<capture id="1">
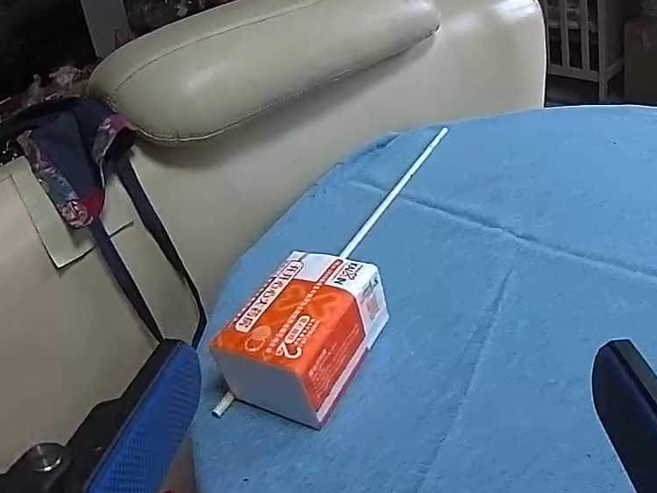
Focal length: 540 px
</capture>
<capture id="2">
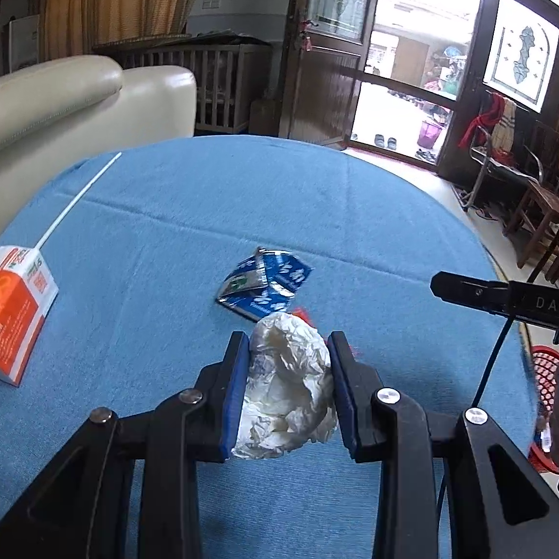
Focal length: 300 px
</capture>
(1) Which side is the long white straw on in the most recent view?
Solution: Left
